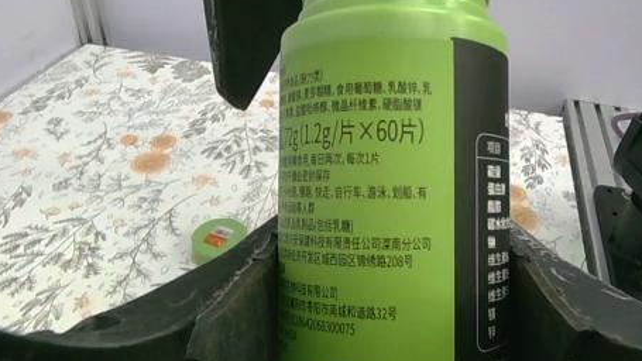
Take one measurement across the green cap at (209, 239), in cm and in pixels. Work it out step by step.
Physical size ≈ 4.9 cm
Edge pixels: (192, 249), (240, 223)
Apparent size = √((240 − 192)² + (249 − 223)²) = 55 px
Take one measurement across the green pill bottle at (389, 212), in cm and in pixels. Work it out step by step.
Physical size ≈ 4.5 cm
Edge pixels: (280, 212), (508, 212)
Apparent size = 508 − 280 = 228 px
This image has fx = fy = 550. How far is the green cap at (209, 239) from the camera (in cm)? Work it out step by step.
Depth = focal length × physical size ÷ apparent size = 550 × 4.9 ÷ 55 = 49.0 cm
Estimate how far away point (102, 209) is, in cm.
53.6
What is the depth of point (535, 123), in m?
0.746
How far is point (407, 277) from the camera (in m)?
0.096
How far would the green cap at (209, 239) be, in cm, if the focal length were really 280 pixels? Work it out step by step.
Depth = focal length × physical size ÷ apparent size = 280 × 4.9 ÷ 55 = 24.9 cm
